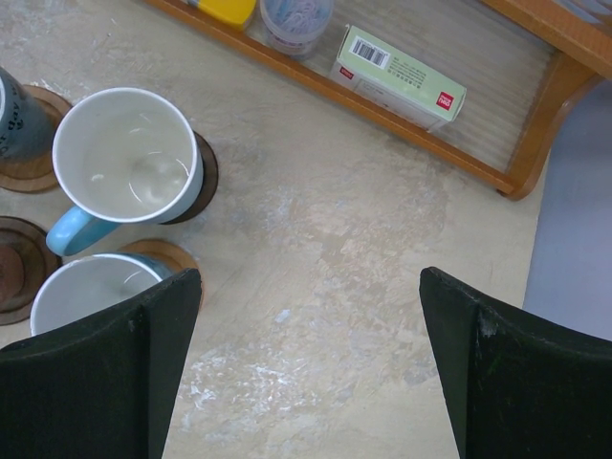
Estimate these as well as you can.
### For alignment with the round grooved wooden coaster at (32,176), would you move the gripper left or right? Reply in plain English.
Aligning the TCP with the round grooved wooden coaster at (32,176) requires a shift to the left.

### How far in front of the tool tip does the round grooved wooden coaster at (32,176) sit along the tool axis, ignoring sideways offset? Report lengths in m. Reply in plain English.
Measured along the approach axis, the fingertips are short of the round grooved wooden coaster at (32,176) by 0.151m.

